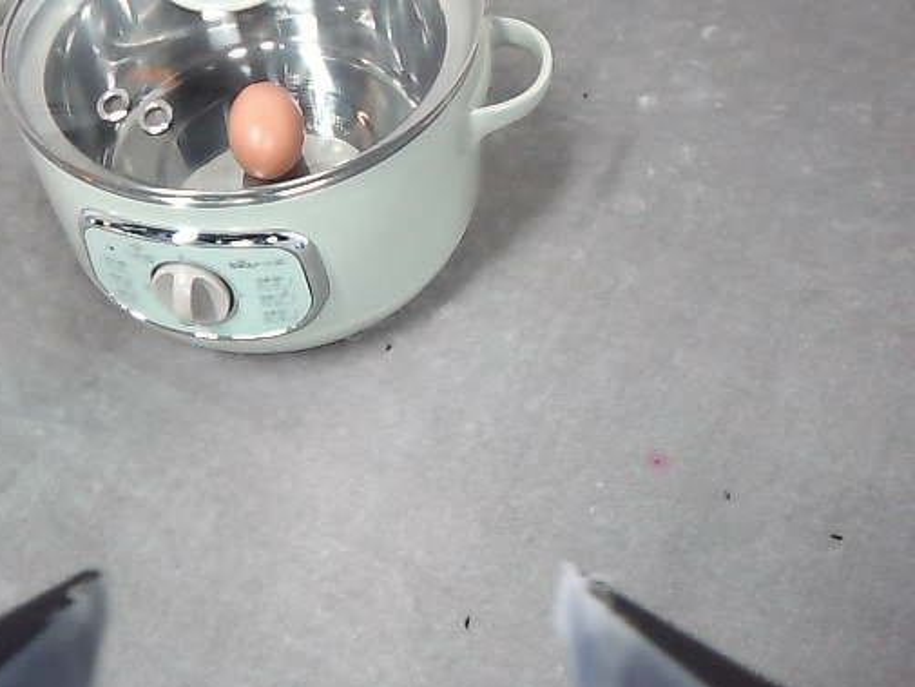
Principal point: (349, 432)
Question: Report the vector from the camera to the lid as three numbers in m, with axes x right, y down, z forward.
Answer: (-0.127, -0.195, 0.461)

Question: Give me the position of the knob, taking the gripper's closed fingertip point as the reference, in m along the camera axes (x right, y down, z forward).
Answer: (-0.073, -0.092, 0.248)

Question: Report the 3D vector pointing from the gripper's fingertips to the egg. Axes: x right, y down, z forward. Units: m.
Answer: (-0.045, -0.190, 0.305)

